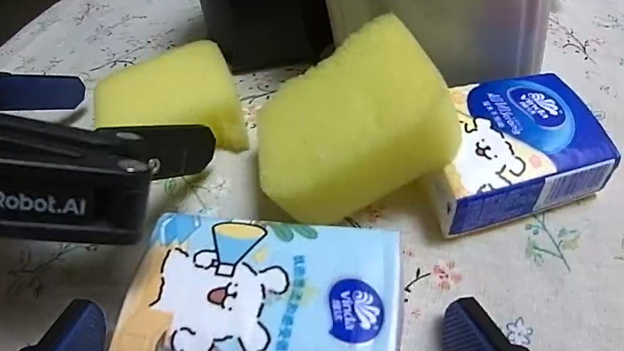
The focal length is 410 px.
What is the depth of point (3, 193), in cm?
8.0
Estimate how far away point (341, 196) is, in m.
0.124
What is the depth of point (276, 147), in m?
0.135
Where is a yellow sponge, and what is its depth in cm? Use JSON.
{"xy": [369, 120], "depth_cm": 11.7}
